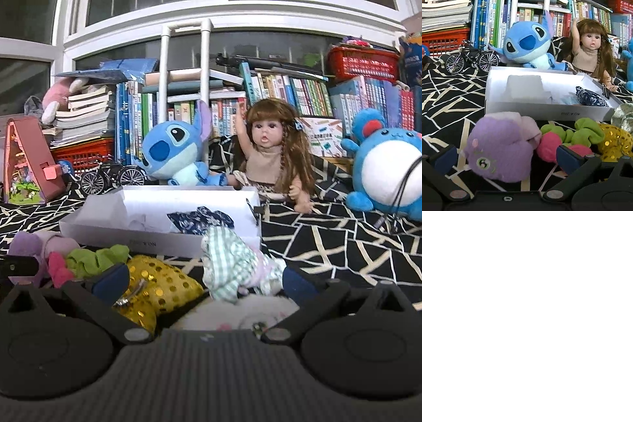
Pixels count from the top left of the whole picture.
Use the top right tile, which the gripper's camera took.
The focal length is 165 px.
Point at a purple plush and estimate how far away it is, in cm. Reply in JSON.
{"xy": [502, 146], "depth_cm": 16.8}
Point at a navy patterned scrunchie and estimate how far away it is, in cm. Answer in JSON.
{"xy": [591, 98], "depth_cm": 30.3}
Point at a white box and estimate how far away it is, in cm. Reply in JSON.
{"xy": [544, 110], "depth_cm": 27.9}
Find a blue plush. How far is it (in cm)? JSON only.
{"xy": [528, 45], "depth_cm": 43.6}
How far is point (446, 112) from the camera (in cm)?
29.5
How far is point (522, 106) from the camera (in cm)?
27.4
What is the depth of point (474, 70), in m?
0.529
